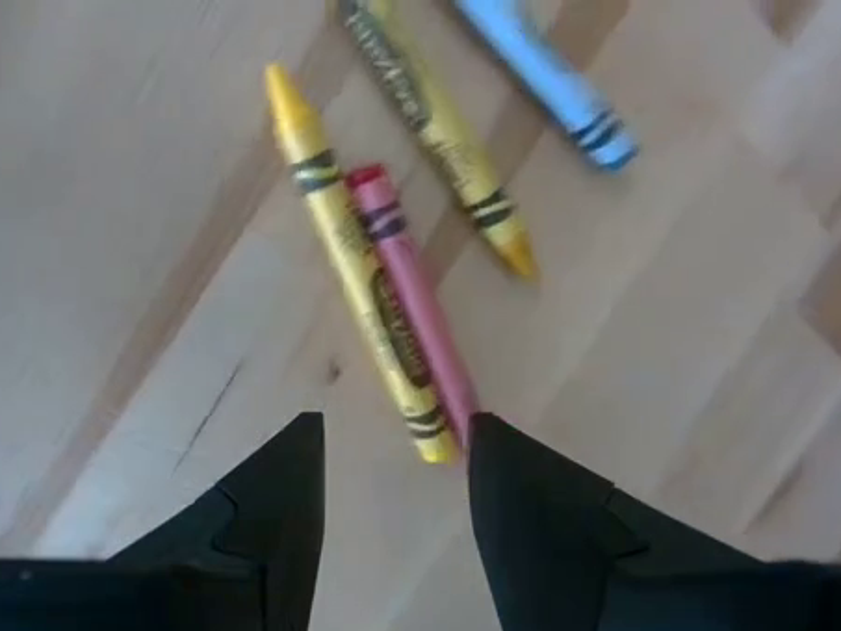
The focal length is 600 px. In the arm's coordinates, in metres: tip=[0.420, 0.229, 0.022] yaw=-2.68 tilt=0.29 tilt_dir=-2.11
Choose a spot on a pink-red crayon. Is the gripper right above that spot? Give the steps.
Pink-red crayon: pixel (374, 193)
Where the gripper would land: (359, 397)
Error right in the picture: about 0.000 m
Error up in the picture: about 0.045 m
Picture right, in the arm's axes = (cos(yaw), sin(yaw)) = (cos(-2.68), sin(-2.68)) = (-0.895, -0.445)
Picture up, in the arm's axes = (-sin(yaw), cos(yaw)) = (0.445, -0.895)
Move = error right * picture right + error up * picture up = 0.000 * (-0.895, -0.445) + 0.045 * (0.445, -0.895) = (0.020, -0.040) m
Goal = tip + move = (0.420, 0.229) + (0.020, -0.040) = (0.440, 0.189) m
Distance to move = sqrt(0.020^2 + (-0.040)^2) = 0.045 m
Lined up (within 0.02 m)? 0.045 >= 0.02, so no
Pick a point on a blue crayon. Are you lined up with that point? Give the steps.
Blue crayon: pixel (559, 86)
Where the gripper would land: (359, 397)
Error right in the picture: about 0.041 m
Error up in the picture: about 0.068 m
Picture right, in the arm's axes = (cos(yaw), sin(yaw)) = (cos(-2.68), sin(-2.68)) = (-0.895, -0.445)
Picture up, in the arm's axes = (-sin(yaw), cos(yaw)) = (0.445, -0.895)
Move = error right * picture right + error up * picture up = 0.041 * (-0.895, -0.445) + 0.068 * (0.445, -0.895) = (-0.006, -0.079) m
Goal = tip + move = (0.420, 0.229) + (-0.006, -0.079) = (0.414, 0.150) m
Distance to move = sqrt((-0.006)^2 + (-0.079)^2) = 0.079 m
Lined up (within 0.02 m)? 0.079 >= 0.02, so no
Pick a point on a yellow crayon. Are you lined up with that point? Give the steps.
Yellow crayon: pixel (370, 296)
Where the gripper would land: (359, 397)
Error right in the picture: about 0.001 m
Error up in the picture: about 0.024 m
Picture right, in the arm's axes = (cos(yaw), sin(yaw)) = (cos(-2.68), sin(-2.68)) = (-0.895, -0.445)
Picture up, in the arm's axes = (-sin(yaw), cos(yaw)) = (0.445, -0.895)
Move = error right * picture right + error up * picture up = 0.001 * (-0.895, -0.445) + 0.024 * (0.445, -0.895) = (0.010, -0.022) m
Goal = tip + move = (0.420, 0.229) + (0.010, -0.022) = (0.430, 0.207) m
Distance to move = sqrt(0.010^2 + (-0.022)^2) = 0.024 m
Lined up (within 0.02 m)? 0.024 >= 0.02, so no
